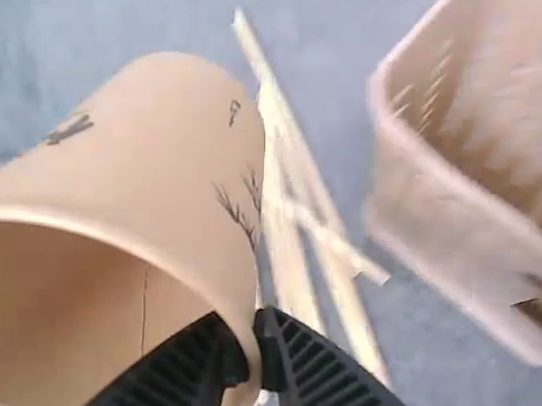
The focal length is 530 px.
[request] Quick one: depth of pixel (44,21) in cm? Format: JSON
[reply] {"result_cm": 41.1}
[request] Quick one: depth of pixel (456,83) in cm? Format: JSON
[reply] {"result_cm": 25.3}
[request] Quick one: depth of pixel (320,181) in cm? Format: JSON
[reply] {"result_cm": 34.7}
[request] Quick one: depth of pixel (478,83) in cm? Format: JSON
[reply] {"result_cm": 24.7}
[request] Quick one: depth of pixel (32,403) in cm? Format: JSON
[reply] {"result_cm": 14.0}
[request] Quick one: depth of pixel (278,347) in cm? Format: JSON
[reply] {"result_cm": 11.4}
